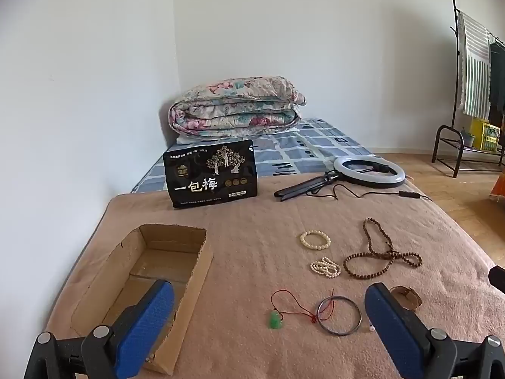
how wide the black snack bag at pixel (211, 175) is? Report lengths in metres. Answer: 0.156 metres.
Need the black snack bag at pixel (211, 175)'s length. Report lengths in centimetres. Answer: 23.8 centimetres.
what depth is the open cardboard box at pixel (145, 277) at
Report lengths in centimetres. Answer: 38.6 centimetres.
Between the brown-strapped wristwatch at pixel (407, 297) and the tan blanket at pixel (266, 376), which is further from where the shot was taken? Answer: The brown-strapped wristwatch.
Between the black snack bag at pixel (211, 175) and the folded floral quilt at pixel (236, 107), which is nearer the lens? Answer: The black snack bag.
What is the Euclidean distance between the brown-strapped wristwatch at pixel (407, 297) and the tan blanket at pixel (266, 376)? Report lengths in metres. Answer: 0.256 metres.
